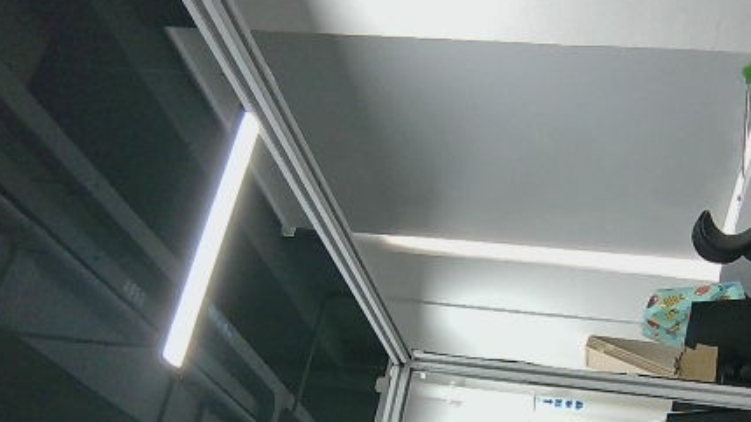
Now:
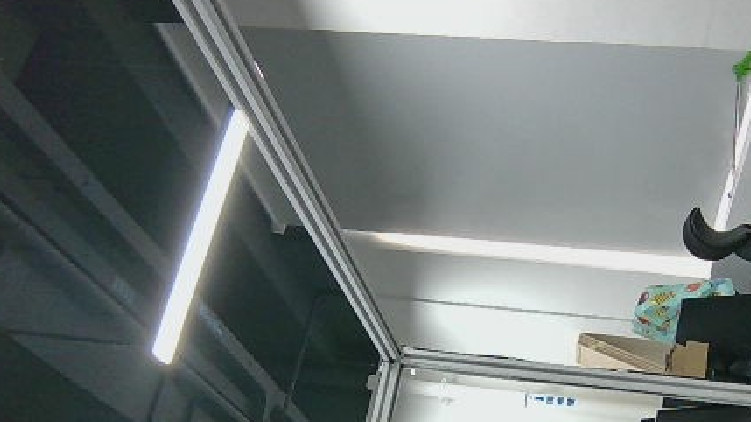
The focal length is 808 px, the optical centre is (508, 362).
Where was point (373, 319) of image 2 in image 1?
[383, 322]
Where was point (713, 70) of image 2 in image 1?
[722, 73]
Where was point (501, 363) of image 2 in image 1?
[510, 366]
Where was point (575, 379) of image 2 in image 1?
[584, 382]
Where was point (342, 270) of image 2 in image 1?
[352, 273]
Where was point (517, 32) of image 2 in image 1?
[526, 35]
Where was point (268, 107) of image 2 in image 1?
[279, 110]
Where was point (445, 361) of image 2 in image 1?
[455, 365]
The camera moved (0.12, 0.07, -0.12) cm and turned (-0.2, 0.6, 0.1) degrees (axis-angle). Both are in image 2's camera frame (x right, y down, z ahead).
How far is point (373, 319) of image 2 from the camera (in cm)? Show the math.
Match in image 1: (383, 322)
Lens distortion: small
Corrected for the turn = (383, 322) rotated by (0.2, -0.6, -0.1) degrees = (374, 319)
Disparity in x = 374 − 373 = 1 px, too small to triangulate
Depth by eye ≈ 128.4 cm
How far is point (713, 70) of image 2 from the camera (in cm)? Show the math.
Match in image 1: (722, 73)
Lens distortion: small
Corrected for the turn = (722, 73) rotated by (0.2, -0.6, -0.1) degrees = (713, 70)
Disparity in x = 713 − 713 = 0 px, too small to triangulate
Depth by eye ≈ 352.4 cm
